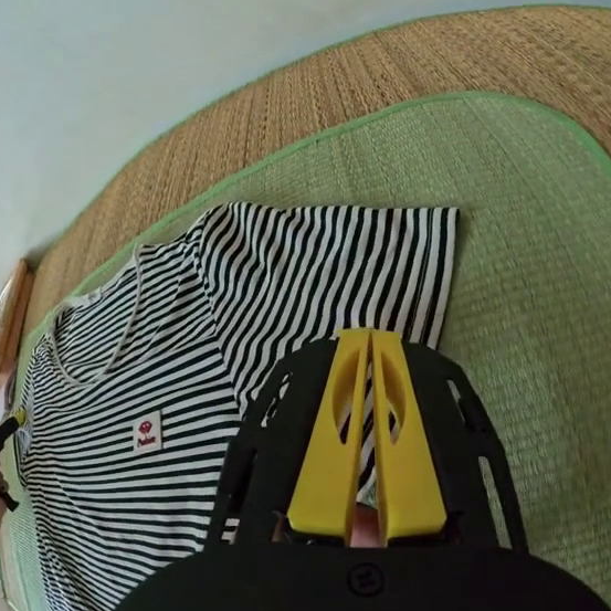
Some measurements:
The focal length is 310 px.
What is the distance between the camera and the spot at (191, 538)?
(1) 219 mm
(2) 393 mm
(1)
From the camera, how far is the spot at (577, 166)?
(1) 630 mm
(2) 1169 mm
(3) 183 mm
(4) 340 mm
(3)
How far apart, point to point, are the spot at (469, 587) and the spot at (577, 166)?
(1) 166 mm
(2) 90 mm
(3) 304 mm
(3)
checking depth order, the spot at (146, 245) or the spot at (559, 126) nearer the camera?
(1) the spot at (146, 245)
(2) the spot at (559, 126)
(2)
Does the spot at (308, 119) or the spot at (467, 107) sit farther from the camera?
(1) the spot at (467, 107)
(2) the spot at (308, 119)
(2)
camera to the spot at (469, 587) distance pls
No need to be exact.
33 mm
